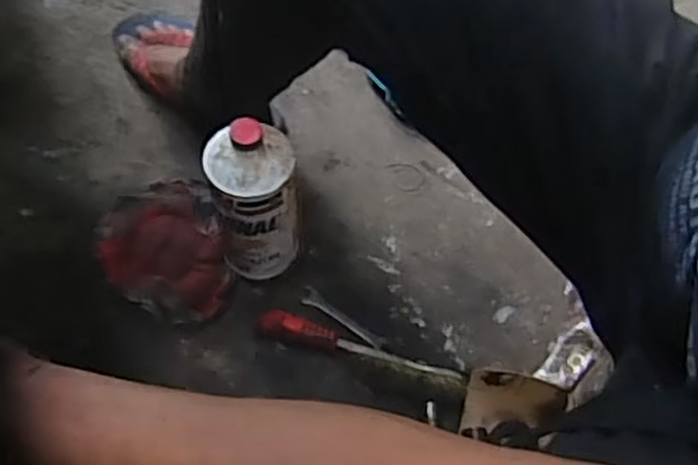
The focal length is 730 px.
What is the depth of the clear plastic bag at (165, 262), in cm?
84.1
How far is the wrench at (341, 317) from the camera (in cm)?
82.8
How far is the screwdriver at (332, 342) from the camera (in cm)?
80.7
